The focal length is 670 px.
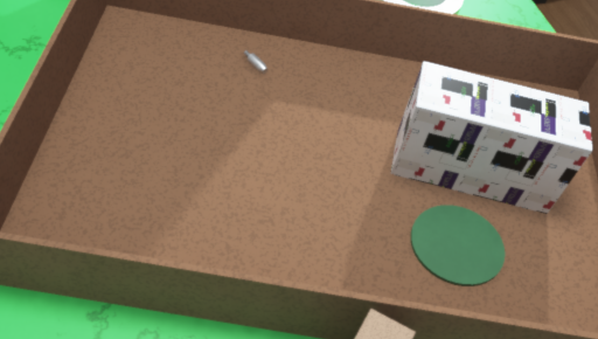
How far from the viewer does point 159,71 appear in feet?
2.508

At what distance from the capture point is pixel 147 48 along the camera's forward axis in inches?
31.00

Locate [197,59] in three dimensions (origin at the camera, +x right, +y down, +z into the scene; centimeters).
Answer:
(-11.7, -12.7, 78.8)

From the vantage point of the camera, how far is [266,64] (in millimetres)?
798

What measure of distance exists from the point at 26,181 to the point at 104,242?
0.104 meters

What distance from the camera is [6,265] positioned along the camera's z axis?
0.544m

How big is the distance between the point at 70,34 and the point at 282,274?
33.9 centimetres

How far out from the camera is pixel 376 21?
805 millimetres

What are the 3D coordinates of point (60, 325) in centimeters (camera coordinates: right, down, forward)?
(-19.9, 13.0, 55.3)

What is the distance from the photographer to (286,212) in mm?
660

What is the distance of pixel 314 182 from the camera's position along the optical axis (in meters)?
0.690

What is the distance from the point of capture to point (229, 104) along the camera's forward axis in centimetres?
74.7

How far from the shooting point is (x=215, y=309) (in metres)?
0.560

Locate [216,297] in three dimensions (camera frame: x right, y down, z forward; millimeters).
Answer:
(-68, 105, 546)
